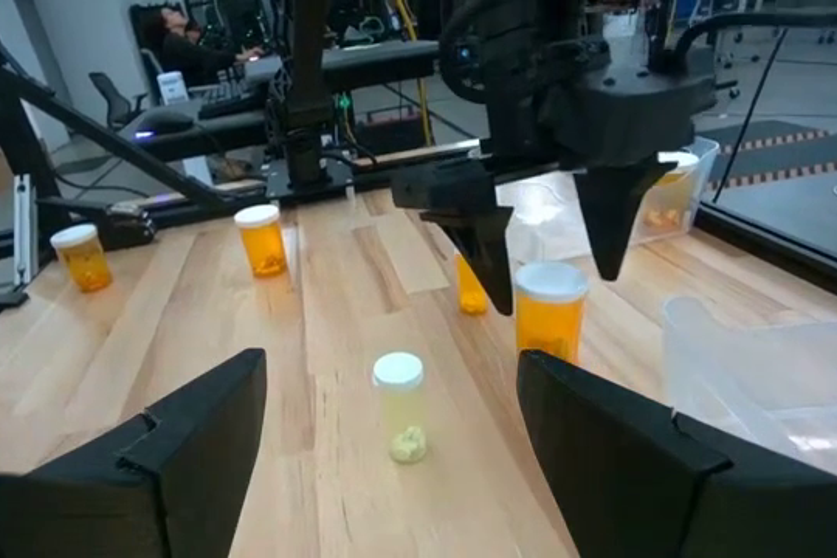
Straight-line range from the fingertips to the pale bottle at (399, 405): 17 centimetres.
